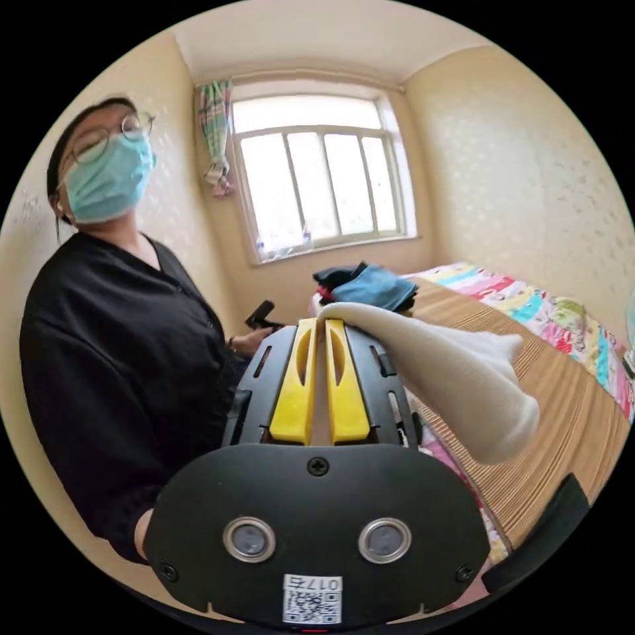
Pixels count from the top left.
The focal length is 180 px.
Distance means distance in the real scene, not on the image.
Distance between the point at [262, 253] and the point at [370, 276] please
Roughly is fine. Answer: about 4 ft
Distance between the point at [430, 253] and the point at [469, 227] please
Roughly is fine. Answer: about 2 ft
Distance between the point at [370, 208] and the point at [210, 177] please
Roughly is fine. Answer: about 6 ft
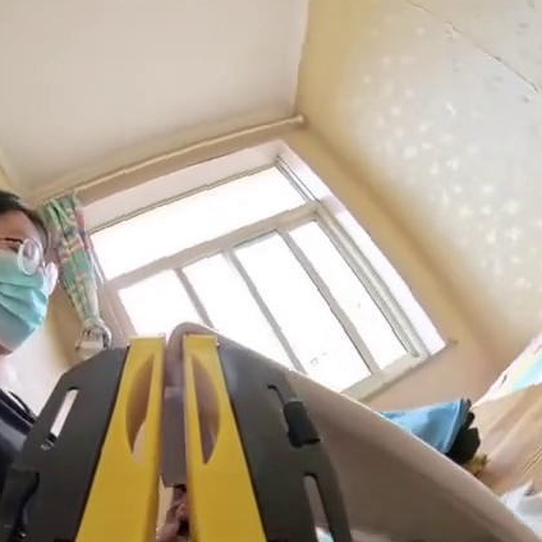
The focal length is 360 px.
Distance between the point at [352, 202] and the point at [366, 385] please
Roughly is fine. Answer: about 5 ft
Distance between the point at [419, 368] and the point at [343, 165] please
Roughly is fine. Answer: about 6 ft
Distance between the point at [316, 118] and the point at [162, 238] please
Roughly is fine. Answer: about 6 ft
